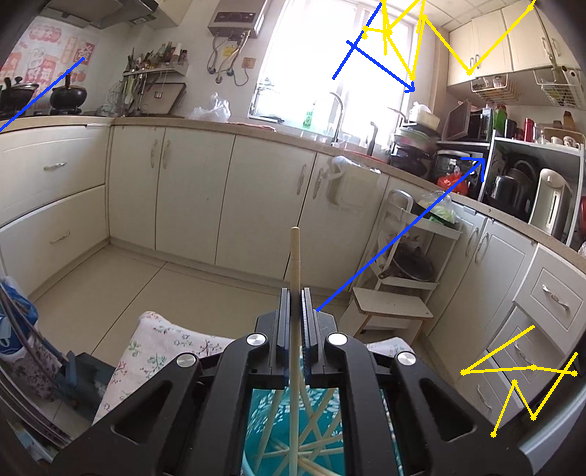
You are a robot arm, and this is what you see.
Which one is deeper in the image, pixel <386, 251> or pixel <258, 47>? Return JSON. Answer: {"result": "pixel <258, 47>"}
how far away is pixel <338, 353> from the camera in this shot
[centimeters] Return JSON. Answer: {"result_cm": 7.2}
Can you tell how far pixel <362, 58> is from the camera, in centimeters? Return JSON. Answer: {"result_cm": 123.1}
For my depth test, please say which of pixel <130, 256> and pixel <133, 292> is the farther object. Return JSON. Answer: {"result": "pixel <130, 256>"}
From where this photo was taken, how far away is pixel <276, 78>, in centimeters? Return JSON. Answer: {"result_cm": 127.6}
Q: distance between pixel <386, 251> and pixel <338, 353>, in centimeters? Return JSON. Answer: {"result_cm": 97.4}
